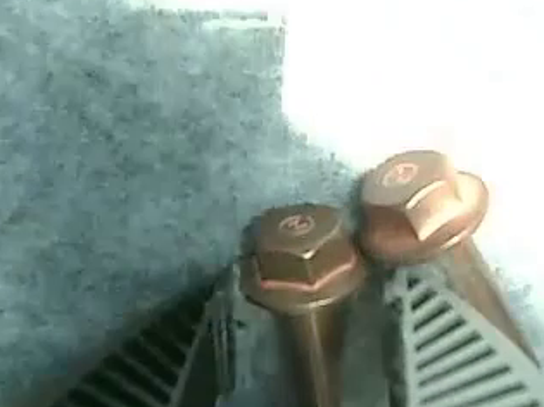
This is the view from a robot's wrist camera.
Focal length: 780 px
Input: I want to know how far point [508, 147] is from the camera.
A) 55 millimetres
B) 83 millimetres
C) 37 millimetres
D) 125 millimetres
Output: D)
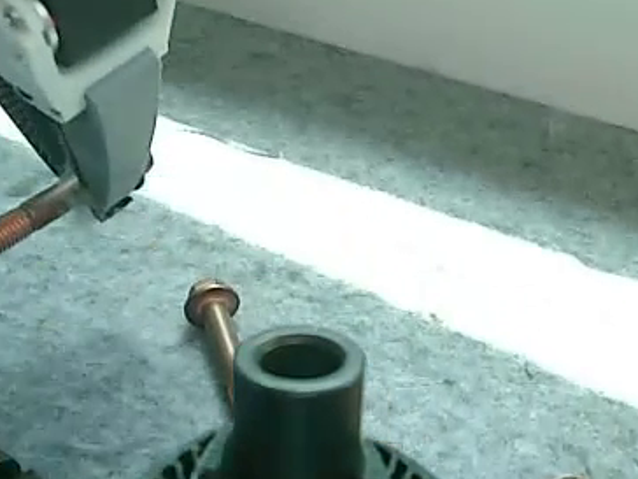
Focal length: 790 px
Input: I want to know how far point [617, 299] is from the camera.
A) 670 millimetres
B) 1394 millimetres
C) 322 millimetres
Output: C)
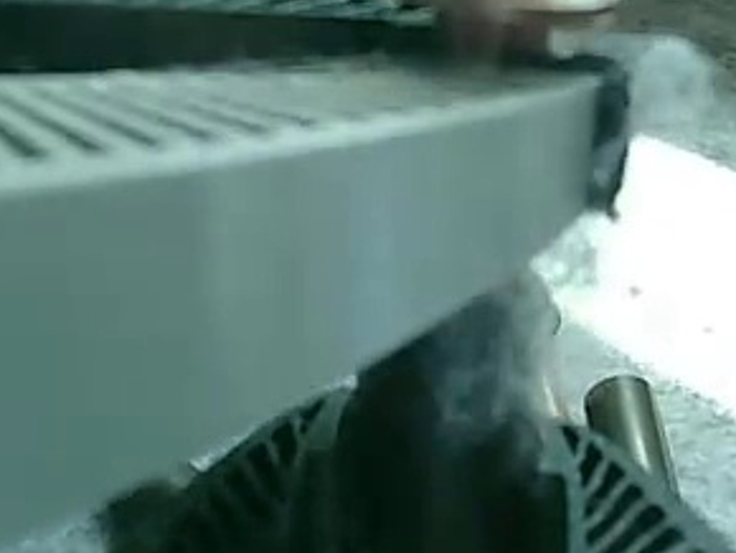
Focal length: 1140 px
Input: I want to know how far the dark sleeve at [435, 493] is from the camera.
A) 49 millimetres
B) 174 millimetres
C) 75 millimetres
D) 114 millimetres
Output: D)
